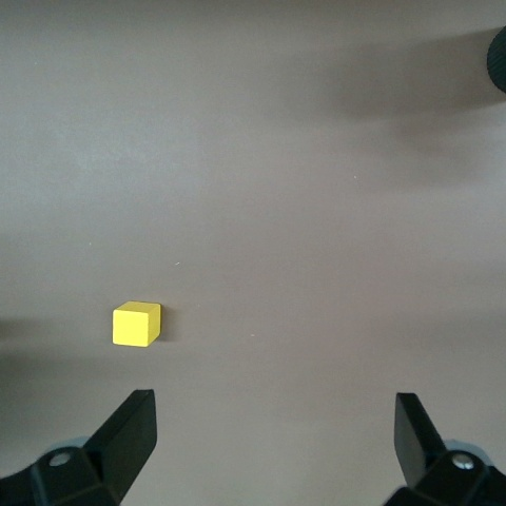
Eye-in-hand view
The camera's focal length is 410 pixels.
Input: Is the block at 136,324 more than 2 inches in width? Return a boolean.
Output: true
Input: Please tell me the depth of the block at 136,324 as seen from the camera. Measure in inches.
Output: 21.7
